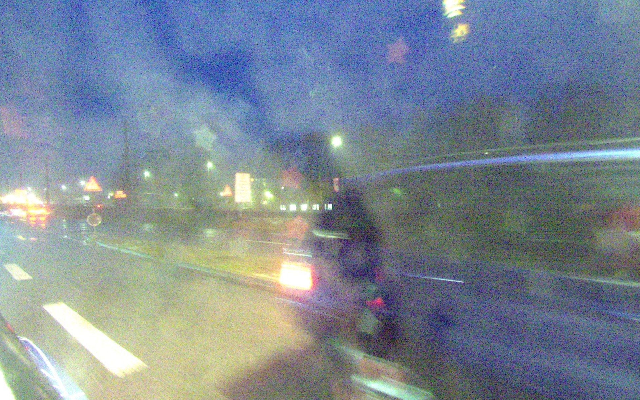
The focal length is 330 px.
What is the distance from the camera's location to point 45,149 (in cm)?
1605

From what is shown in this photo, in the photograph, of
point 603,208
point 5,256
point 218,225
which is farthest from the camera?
point 218,225

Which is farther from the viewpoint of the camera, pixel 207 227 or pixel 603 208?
pixel 207 227

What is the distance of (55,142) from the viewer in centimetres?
1619

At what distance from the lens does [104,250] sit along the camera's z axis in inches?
455

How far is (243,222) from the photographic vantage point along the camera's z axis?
2315 centimetres

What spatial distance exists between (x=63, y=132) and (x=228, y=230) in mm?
9730

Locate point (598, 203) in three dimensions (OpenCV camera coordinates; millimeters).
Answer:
(1193, 16, 1454)

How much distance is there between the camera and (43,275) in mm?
7490

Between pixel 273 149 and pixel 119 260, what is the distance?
202ft

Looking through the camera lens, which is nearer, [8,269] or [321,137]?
[8,269]

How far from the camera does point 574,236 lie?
142cm

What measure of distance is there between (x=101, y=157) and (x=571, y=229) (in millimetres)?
20519

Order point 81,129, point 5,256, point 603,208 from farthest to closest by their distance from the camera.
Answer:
1. point 81,129
2. point 5,256
3. point 603,208

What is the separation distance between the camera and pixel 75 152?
1674cm

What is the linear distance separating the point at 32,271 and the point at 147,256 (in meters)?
2.59

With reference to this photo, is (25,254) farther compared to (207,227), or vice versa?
(207,227)

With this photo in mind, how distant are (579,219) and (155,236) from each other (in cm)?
1905

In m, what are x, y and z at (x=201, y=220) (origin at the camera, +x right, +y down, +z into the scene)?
(-9.65, 1.60, 27.06)

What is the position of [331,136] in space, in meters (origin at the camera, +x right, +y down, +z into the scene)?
(1.97, -10.62, 57.89)

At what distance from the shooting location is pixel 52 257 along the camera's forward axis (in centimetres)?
1024

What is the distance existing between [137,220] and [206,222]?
1243cm

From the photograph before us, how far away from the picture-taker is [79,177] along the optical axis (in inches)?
662
